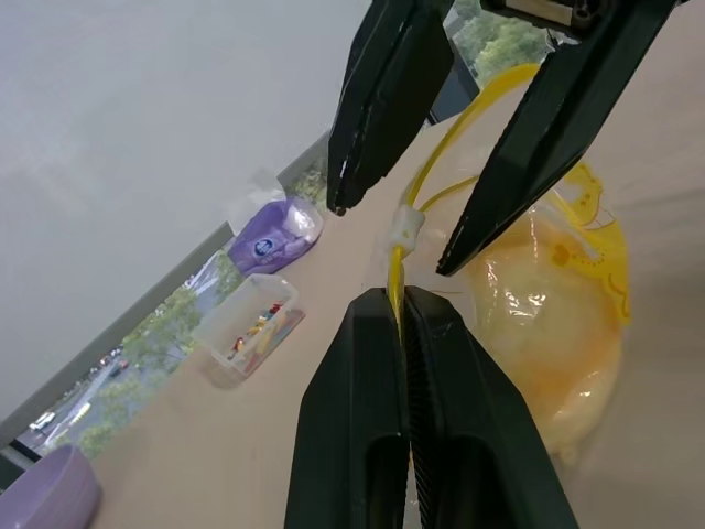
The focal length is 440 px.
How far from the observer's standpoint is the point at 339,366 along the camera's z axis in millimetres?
71

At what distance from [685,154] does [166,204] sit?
0.626 meters

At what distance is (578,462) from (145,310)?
62.9cm

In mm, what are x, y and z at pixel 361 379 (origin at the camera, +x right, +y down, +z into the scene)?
(1, 18, 66)

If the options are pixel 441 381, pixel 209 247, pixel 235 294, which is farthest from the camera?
pixel 209 247

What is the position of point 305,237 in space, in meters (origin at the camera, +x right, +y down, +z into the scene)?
(-0.058, -0.034, 0.532)

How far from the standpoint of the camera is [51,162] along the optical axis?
22.62 inches

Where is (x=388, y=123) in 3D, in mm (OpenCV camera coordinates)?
(8, -33, 102)

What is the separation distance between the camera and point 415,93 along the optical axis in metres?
0.105

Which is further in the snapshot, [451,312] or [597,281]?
[597,281]

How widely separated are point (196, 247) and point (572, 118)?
665 mm

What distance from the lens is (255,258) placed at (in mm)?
534

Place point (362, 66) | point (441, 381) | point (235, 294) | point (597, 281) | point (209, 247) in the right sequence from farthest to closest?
1. point (209, 247)
2. point (235, 294)
3. point (597, 281)
4. point (362, 66)
5. point (441, 381)

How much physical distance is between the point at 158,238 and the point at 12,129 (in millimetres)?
221

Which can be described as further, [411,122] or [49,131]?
[49,131]

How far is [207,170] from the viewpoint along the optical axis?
27.00 inches

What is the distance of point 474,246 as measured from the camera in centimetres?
9.9

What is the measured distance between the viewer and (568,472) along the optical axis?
6.13 inches

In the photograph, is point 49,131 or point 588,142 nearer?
point 588,142

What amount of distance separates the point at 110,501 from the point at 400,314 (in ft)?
1.189

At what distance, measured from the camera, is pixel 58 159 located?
57.9cm

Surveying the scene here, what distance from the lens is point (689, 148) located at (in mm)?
262
